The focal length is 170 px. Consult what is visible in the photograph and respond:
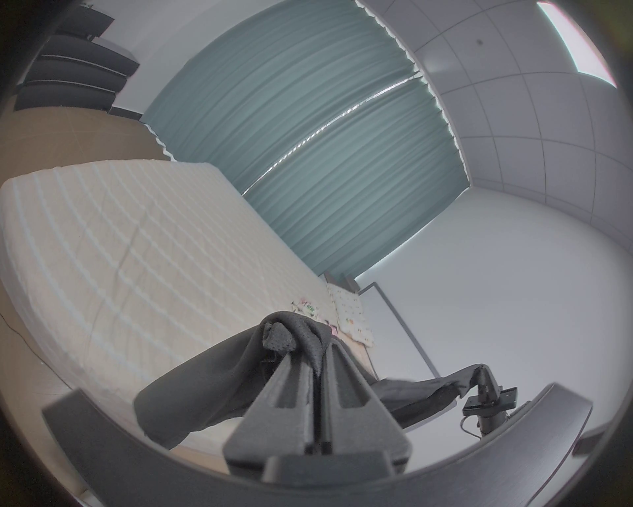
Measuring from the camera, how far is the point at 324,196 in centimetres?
179.7

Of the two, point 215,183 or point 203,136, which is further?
point 203,136

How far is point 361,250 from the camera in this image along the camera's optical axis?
2.154 m

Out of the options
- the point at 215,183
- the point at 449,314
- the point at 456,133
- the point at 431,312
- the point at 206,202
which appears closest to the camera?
the point at 206,202

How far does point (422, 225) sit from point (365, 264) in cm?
96.2

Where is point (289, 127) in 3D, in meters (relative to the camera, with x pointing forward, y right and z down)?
(1.443, -0.259, -1.237)

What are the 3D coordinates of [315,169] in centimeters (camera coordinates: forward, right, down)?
(166.1, -0.6, -86.0)

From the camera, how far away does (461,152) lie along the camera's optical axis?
1.697 m

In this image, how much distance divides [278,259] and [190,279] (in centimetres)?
74.9

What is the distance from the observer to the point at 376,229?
204.3 centimetres

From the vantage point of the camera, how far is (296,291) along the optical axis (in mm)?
1098

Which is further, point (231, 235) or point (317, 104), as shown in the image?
point (317, 104)

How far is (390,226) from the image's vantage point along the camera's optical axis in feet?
6.722

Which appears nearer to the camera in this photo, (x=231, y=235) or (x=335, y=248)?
(x=231, y=235)

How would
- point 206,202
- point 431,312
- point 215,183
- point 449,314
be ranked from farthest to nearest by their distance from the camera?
point 431,312 > point 449,314 > point 215,183 > point 206,202

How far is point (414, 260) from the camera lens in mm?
1821

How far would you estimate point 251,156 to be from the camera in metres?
1.520

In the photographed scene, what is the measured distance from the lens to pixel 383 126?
1519 millimetres

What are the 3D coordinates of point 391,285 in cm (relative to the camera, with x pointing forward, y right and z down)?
(179.2, 83.8, 35.1)

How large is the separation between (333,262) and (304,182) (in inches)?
41.02

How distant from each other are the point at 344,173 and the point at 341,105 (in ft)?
2.358

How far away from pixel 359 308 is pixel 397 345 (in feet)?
1.806

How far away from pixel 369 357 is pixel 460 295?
972 millimetres
